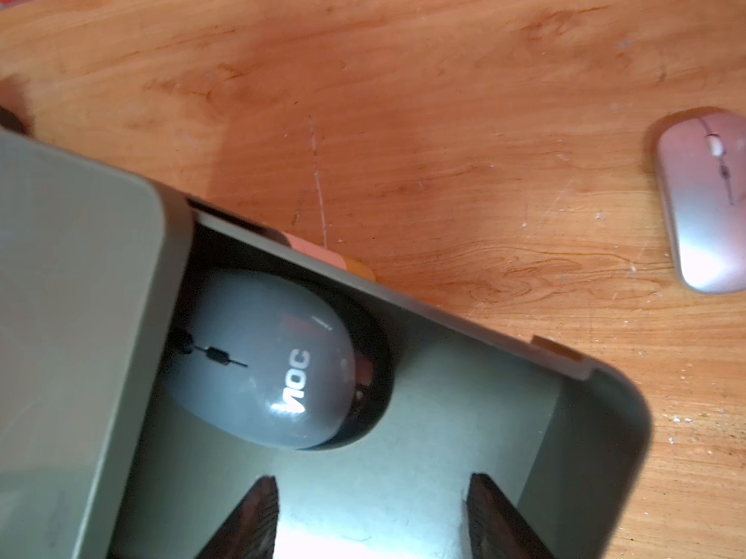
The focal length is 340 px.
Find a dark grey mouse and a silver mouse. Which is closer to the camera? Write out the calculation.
Dark grey mouse: pixel (266, 360), depth: about 11.9 cm
Silver mouse: pixel (720, 200), depth: about 21.8 cm
Compare the depths: 11.9 < 21.8
Closer to the camera: dark grey mouse
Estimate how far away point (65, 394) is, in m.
0.10
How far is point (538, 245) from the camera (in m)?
0.27
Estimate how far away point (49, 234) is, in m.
0.11
